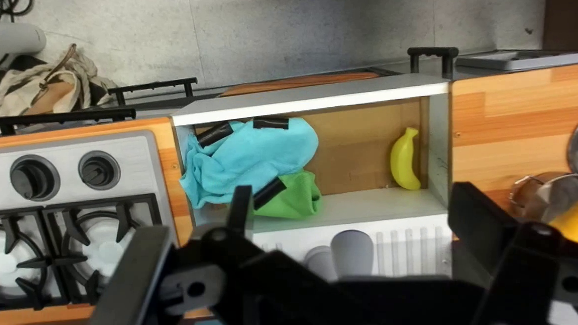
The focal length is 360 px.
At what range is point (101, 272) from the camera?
459 millimetres

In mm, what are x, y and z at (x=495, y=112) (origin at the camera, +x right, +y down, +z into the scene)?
(230, -56, 402)

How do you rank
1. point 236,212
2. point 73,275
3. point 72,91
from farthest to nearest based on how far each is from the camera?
point 72,91, point 73,275, point 236,212

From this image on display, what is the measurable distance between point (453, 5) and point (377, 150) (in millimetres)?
599

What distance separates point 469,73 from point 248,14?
0.64 m

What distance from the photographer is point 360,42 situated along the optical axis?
0.93 meters

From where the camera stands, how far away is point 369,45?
930mm

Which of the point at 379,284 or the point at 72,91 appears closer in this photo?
the point at 379,284

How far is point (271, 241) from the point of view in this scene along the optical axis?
468mm

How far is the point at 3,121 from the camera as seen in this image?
48.7 centimetres

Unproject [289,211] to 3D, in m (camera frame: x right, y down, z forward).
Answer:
(0.001, 0.062, 0.466)

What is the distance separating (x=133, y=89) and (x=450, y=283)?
2.746 ft

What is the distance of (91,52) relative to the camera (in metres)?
0.96

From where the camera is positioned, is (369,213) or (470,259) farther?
(369,213)

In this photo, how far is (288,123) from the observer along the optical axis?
1.635ft

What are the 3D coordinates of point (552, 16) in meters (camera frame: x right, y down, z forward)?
(0.624, -0.345, 0.851)

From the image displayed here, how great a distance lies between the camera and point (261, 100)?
46.4 centimetres

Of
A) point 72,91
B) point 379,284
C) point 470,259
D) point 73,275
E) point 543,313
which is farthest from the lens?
point 72,91

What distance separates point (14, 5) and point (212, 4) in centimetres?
50.3

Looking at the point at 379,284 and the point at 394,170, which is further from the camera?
the point at 394,170

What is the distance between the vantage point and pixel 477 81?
39.5 cm

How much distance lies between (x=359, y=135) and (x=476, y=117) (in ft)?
0.51

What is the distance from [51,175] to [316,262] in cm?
33.1
